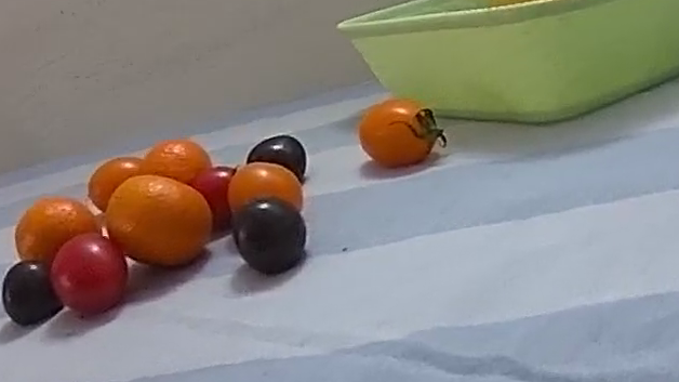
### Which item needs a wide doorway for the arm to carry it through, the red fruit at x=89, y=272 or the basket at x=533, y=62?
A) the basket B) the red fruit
A

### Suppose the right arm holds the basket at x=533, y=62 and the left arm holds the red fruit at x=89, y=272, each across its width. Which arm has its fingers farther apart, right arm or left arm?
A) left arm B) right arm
B

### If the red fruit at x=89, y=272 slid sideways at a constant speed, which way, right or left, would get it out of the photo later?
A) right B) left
A

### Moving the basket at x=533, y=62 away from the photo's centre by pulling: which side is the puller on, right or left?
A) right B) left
A

